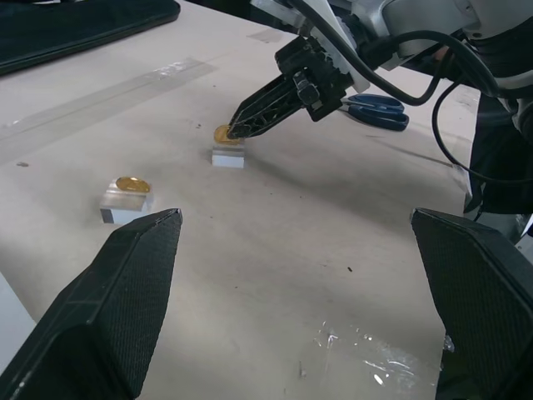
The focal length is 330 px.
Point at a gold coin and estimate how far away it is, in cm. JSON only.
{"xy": [127, 183], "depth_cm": 23.3}
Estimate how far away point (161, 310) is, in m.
0.082
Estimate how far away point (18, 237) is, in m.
0.204
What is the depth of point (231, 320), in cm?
18.6
